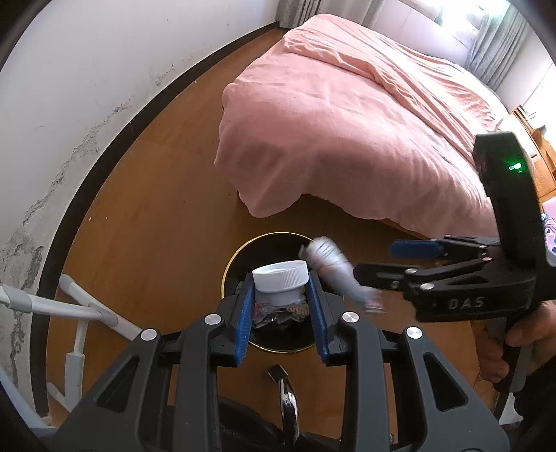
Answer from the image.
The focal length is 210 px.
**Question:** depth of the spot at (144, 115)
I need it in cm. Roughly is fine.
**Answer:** About 75 cm.

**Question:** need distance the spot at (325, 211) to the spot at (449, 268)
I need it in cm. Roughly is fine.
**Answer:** About 68 cm apart.

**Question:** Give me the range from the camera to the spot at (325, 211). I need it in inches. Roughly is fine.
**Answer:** Close to 30 in.

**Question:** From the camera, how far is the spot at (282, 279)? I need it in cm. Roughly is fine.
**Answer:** Close to 11 cm.

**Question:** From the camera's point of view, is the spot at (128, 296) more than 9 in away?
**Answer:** yes

